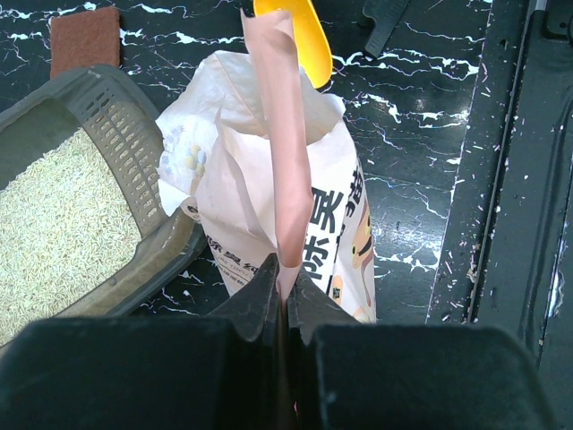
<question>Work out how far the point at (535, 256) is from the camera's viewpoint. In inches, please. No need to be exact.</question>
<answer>Looks like 13 in.</answer>
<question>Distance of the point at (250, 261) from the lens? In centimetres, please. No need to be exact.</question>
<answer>It's about 16 cm away.</answer>
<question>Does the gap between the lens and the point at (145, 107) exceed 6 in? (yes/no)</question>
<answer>Yes</answer>
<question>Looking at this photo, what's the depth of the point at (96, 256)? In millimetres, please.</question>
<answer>395 mm from the camera.</answer>
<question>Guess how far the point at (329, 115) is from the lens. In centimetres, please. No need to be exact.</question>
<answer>The camera is 18 cm from the point at (329, 115).</answer>
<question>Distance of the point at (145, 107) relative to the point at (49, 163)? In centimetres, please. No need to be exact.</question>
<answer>About 18 cm, straight-line.</answer>
